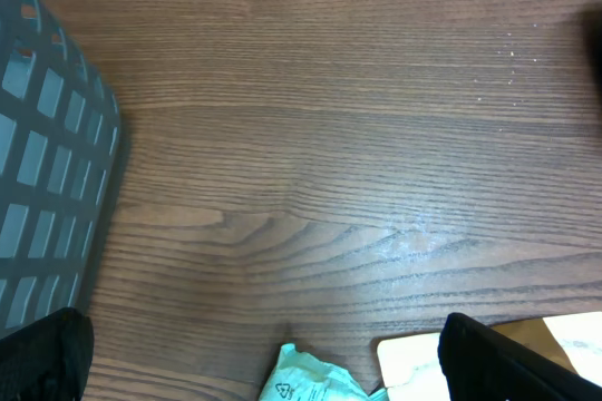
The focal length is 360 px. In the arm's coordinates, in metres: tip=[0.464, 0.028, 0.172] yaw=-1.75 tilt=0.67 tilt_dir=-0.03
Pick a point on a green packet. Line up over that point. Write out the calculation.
Green packet: at (308, 379)
Where the gripper would land: (289, 296)
Gap right in the image ≈ 0.013 m
Gap up in the image ≈ -0.051 m
Image right, in the arm's axes = (cos(yaw), sin(yaw)) = (cos(-1.75), sin(-1.75)) = (-0.178, -0.984)
Image up, in the arm's axes = (-sin(yaw), cos(yaw)) = (0.984, -0.178)
Move = gap right * image right + gap up * image up = 0.013 * (-0.178, -0.984) + (-0.051) * (0.984, -0.178) = (-0.052, -0.004) m
Target = tip + move = (0.464, 0.028) + (-0.052, -0.004) = (0.412, 0.024) m
Length of the move = sqrt((-0.052)^2 + (-0.004)^2) = 0.052 m
Lined up already (within 0.02 m)? 0.052 >= 0.02, so no
